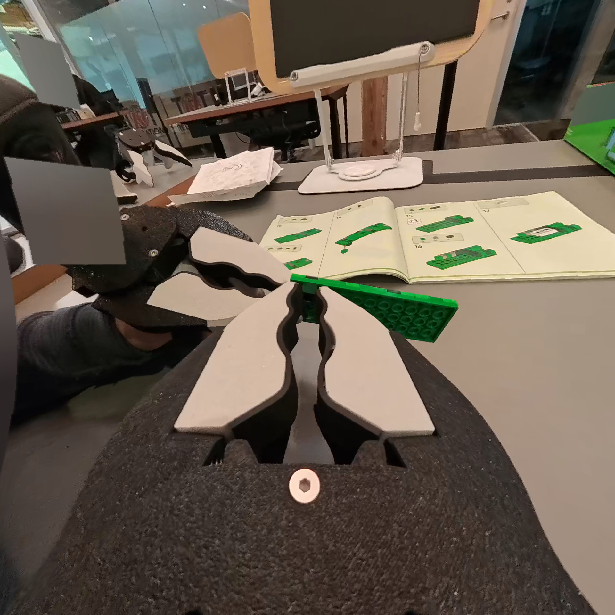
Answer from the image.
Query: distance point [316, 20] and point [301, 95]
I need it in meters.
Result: 1.301 m
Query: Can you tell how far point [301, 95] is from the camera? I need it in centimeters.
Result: 143.5 cm
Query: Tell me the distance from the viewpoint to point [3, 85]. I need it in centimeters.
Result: 10.1 cm
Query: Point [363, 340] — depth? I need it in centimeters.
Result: 9.1 cm
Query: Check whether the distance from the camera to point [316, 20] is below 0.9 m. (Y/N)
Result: Y
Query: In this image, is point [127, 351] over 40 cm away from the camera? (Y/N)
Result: N
